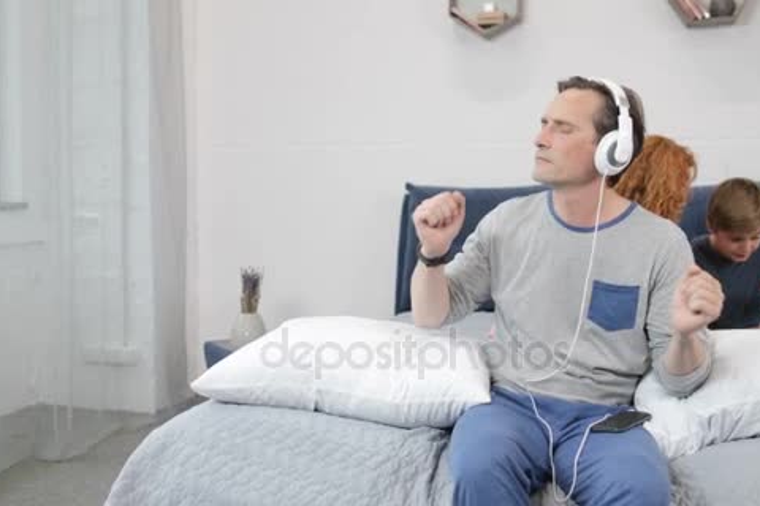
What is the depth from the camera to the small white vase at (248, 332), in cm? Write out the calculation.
Edge pixels: (231, 330), (265, 330)
Real size across the view ≈ 12.1 cm
Apparent size = 265 − 231 = 34 px
Focal length ≈ 720 px
Distance = focal length × real size ÷ apparent size = 720 × 12.1 ÷ 34 = 256.2 cm
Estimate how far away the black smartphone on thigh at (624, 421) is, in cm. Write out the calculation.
Edge pixels: (591, 432), (647, 413)
Real size across the view ≈ 10.4 cm
Apparent size = √((647 − 591)² + (432 − 413)²) = 59 px
Distance = focal length × real size ÷ apparent size = 720 × 10.4 ÷ 59 = 126.9 cm
